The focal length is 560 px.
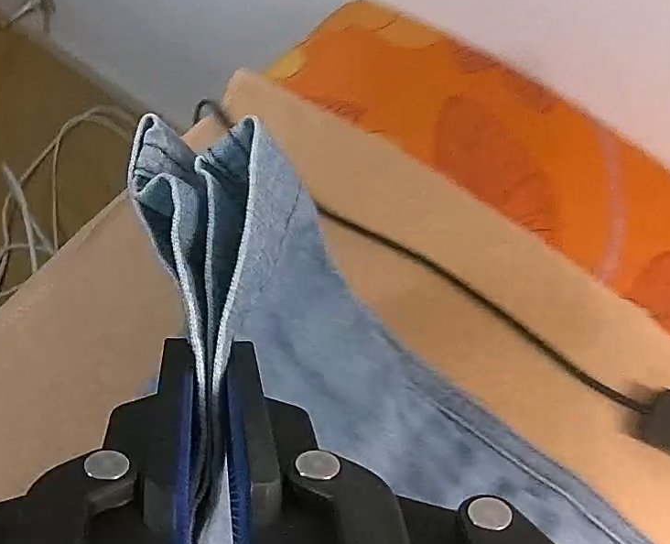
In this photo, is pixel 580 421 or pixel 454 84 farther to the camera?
pixel 454 84

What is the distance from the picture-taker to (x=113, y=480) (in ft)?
0.245

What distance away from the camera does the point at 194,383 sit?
0.106m

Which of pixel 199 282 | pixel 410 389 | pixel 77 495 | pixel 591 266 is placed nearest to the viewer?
pixel 77 495

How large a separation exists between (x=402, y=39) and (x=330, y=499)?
0.946 feet

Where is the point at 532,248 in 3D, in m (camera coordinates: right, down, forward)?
(0.094, -0.008, 0.256)

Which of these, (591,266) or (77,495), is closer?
(77,495)

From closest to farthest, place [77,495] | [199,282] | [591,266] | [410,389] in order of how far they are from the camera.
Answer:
1. [77,495]
2. [199,282]
3. [410,389]
4. [591,266]

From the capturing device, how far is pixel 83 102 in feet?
2.246

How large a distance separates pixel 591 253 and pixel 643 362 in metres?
0.059

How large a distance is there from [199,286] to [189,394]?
33 millimetres

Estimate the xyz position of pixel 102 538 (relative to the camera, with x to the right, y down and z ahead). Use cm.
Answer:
(-3.0, 3.9, 6.9)

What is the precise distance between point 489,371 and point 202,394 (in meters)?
0.154

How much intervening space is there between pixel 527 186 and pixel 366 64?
0.112 meters

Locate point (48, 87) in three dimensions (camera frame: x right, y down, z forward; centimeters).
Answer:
(-40.1, -26.0, 69.4)

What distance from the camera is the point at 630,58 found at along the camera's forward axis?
246 millimetres

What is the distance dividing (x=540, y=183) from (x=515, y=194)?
16mm

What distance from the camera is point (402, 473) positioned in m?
0.186

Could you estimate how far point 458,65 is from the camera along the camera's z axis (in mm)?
302

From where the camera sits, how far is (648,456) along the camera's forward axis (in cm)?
21.5

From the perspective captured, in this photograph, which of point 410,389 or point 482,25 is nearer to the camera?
point 410,389

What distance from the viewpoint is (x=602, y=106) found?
28.1 cm

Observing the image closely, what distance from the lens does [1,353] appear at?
0.739ft
